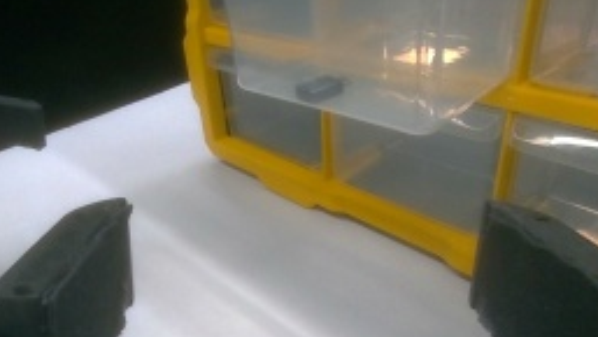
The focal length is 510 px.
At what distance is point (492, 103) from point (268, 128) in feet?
0.635

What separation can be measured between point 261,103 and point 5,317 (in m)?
0.350

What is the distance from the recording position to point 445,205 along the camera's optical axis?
0.311m

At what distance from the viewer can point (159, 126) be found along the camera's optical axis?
52.7cm

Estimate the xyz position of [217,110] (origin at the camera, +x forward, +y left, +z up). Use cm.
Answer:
(42.9, 7.0, 4.9)

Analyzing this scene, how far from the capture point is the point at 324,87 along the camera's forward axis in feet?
0.754

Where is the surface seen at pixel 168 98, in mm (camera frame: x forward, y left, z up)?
(597, 156, 83)

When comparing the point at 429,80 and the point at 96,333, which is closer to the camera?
the point at 96,333

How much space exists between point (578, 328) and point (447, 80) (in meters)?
0.138

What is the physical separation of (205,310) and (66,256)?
0.234m

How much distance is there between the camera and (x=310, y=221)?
0.364 meters

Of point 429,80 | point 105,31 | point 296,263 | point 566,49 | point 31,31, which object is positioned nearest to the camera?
point 429,80

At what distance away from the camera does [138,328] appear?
28.1cm

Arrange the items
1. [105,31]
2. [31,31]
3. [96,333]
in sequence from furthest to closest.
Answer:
[105,31], [31,31], [96,333]

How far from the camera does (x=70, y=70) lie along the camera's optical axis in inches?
24.71

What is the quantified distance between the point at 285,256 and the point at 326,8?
0.570 ft

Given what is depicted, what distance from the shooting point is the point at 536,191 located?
26.7 cm

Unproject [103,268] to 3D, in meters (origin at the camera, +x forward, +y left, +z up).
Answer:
(0.078, 0.031, -0.016)

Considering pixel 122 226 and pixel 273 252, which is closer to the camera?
pixel 122 226

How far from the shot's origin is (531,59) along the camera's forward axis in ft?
0.776

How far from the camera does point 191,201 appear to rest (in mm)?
398

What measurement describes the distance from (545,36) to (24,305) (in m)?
0.234

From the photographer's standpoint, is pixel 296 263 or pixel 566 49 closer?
pixel 566 49
